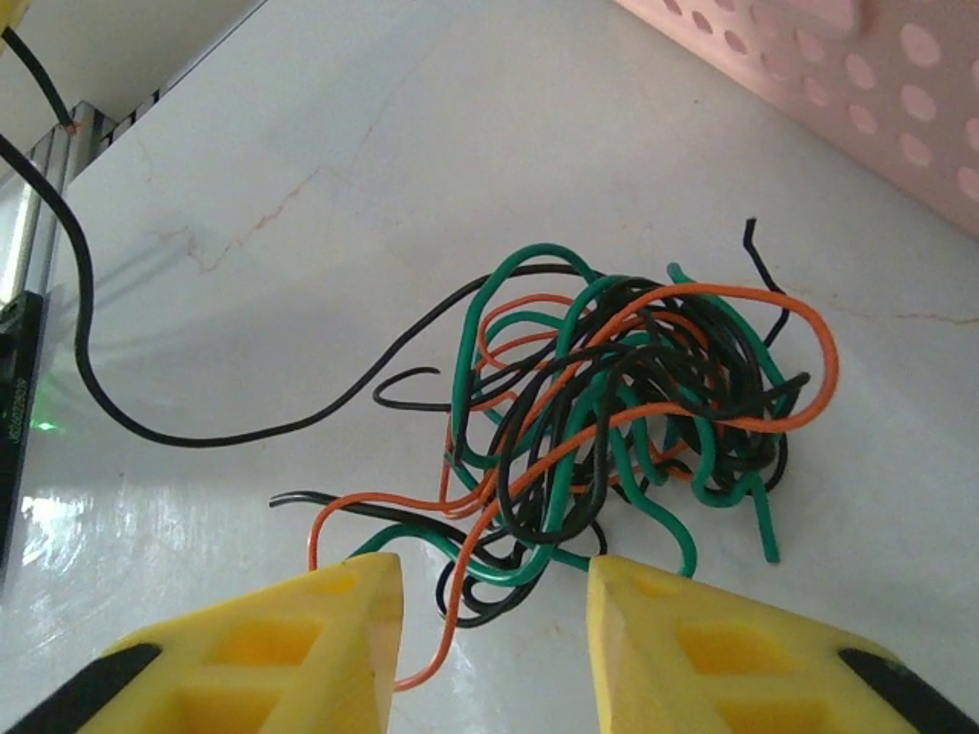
Seen from the camera, the pink basket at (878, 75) lies at a depth of 4.6 inches.
With respect to the fingers, the pink basket is located on the right.
On the wrist cam picture, the pink basket is away from where the fingers aim, vertically, by 2.8 inches up.
